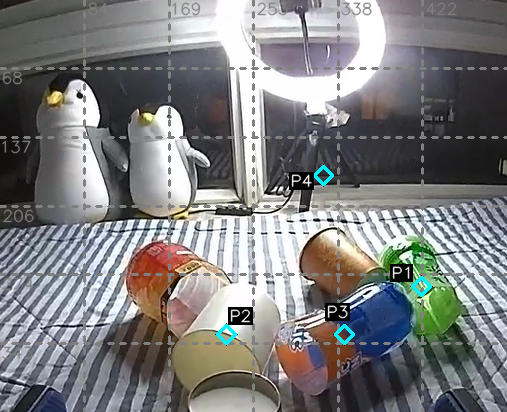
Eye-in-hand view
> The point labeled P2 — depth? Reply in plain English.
The point labeled P2 appears at a camera distance of 33.5 cm.
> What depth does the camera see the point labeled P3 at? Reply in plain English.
The estimated depth of the point labeled P3 from the camera is 35.5 cm.
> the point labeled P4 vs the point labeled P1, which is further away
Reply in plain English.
Of the point labeled P4 and the point labeled P1, the one sitting further away is the point labeled P4.
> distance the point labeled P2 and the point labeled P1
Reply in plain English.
Straight-line distance, the point labeled P2 to the point labeled P1: 20.7 cm.
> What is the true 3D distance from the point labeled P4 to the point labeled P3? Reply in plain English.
The distance separating the point labeled P4 and the point labeled P3 is roughly 61.4 cm.
